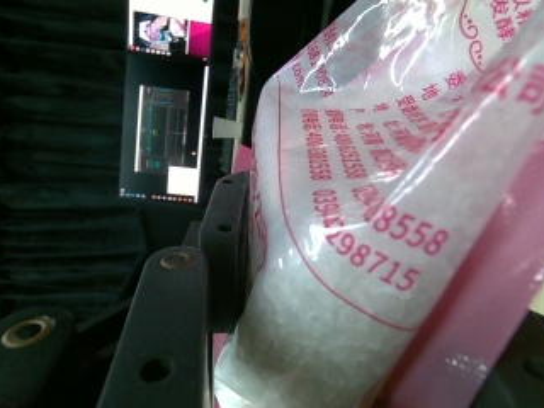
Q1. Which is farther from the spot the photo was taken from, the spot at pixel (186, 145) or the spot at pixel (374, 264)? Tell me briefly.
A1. The spot at pixel (186, 145) is the farther one.

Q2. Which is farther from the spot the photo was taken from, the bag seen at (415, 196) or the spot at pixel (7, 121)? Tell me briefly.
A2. The spot at pixel (7, 121) is the farther one.

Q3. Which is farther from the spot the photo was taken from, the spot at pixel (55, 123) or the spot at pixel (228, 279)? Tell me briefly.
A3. The spot at pixel (55, 123) is the farther one.

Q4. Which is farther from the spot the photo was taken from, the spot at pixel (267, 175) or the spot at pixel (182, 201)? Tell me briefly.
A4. The spot at pixel (182, 201) is the farther one.

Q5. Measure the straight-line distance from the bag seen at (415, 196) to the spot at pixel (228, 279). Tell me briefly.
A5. Estimated: 45 mm.

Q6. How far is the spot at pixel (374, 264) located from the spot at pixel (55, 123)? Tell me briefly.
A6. approx 2515 mm

